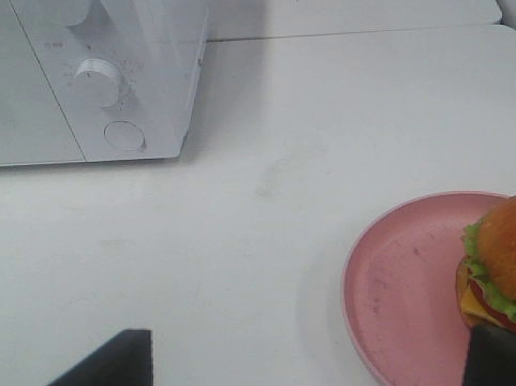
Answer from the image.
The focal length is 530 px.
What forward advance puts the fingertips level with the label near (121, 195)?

I can't find the label in this picture.

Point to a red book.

I don't see any red book in this image.

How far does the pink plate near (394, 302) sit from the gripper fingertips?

0.305 m

